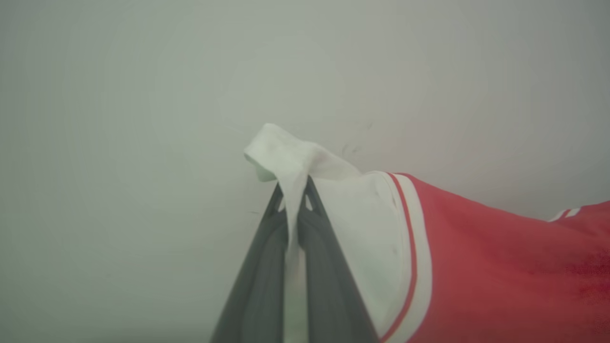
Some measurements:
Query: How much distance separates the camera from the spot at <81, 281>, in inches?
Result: 12.3 inches
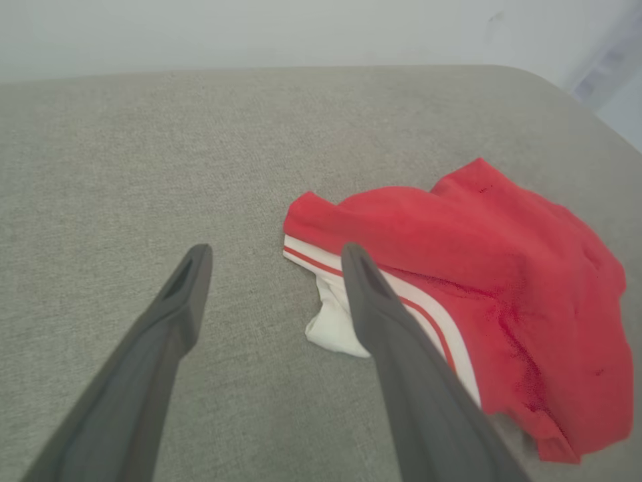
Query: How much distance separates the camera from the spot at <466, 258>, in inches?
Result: 7.2 inches
